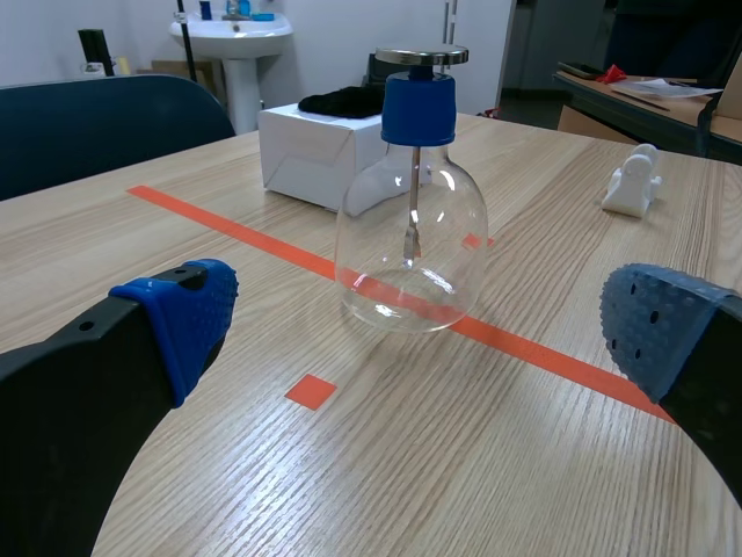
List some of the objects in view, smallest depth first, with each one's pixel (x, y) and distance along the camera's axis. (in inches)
clear glass bottle: [412, 241], 9.7 in
white box: [314, 158], 16.0 in
black fuzzy cloth: [347, 102], 16.6 in
white figurine: [634, 186], 17.0 in
dark blue chair: [56, 134], 20.3 in
white pedestal sink: [239, 44], 79.0 in
cardboard box: [204, 70], 87.7 in

